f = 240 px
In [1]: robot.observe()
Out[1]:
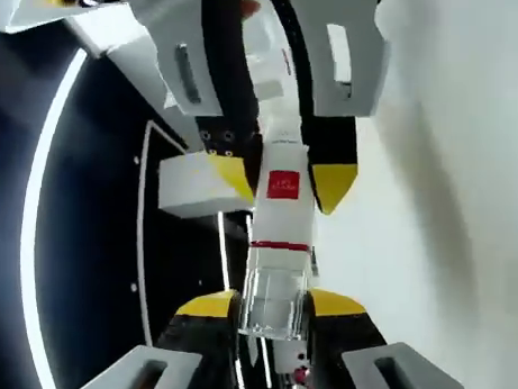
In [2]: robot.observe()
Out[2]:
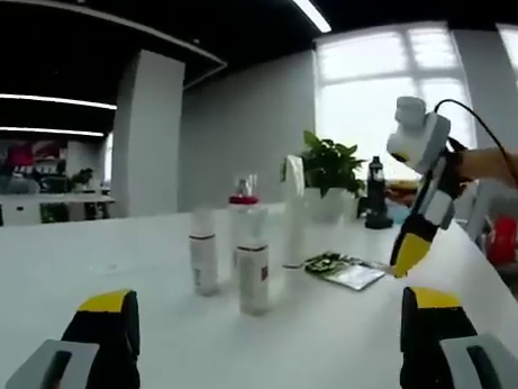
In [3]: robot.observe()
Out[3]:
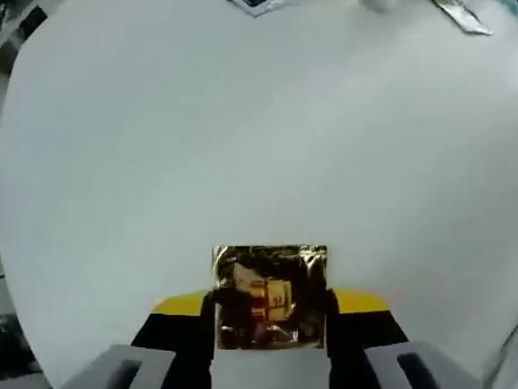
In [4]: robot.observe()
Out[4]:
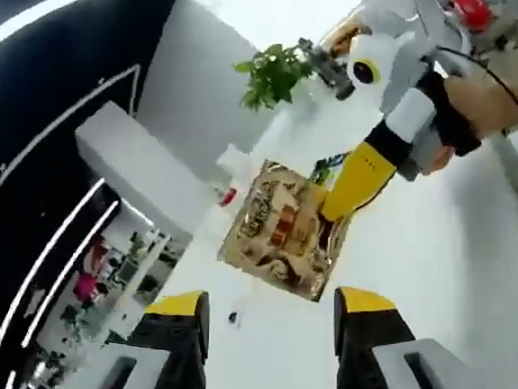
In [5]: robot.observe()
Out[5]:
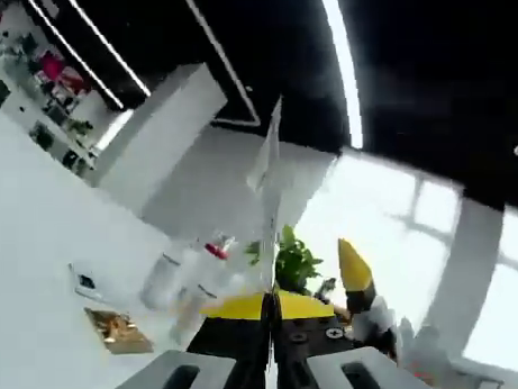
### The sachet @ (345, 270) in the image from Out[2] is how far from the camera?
15 in

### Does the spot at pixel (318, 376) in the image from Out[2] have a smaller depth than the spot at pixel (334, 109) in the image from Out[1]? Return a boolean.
false

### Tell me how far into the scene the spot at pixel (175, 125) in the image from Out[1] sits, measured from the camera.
135 in

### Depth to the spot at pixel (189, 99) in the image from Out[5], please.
108 in

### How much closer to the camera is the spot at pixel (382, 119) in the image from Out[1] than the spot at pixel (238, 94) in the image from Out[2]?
115 in

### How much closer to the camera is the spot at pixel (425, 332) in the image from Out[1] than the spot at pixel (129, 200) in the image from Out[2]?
91 in

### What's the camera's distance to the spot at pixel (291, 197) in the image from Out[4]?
5 in

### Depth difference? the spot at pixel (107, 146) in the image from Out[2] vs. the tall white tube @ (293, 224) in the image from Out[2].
161 in

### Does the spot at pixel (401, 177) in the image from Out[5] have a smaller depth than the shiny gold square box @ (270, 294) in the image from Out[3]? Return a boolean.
false

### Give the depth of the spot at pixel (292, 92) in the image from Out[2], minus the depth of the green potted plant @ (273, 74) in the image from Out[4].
65 in

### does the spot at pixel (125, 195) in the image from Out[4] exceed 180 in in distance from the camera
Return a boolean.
false

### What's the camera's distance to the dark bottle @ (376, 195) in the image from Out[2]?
31 in

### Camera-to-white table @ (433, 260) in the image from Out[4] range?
7 in

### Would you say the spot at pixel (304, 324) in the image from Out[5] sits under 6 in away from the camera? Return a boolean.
true

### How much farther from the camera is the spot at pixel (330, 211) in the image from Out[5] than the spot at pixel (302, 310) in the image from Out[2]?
93 in

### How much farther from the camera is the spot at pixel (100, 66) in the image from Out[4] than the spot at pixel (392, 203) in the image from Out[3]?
76 in

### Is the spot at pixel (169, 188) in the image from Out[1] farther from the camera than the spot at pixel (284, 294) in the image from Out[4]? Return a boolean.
true

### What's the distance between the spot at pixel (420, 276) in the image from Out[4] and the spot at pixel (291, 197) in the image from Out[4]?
7 in

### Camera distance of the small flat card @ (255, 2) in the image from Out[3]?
8 in

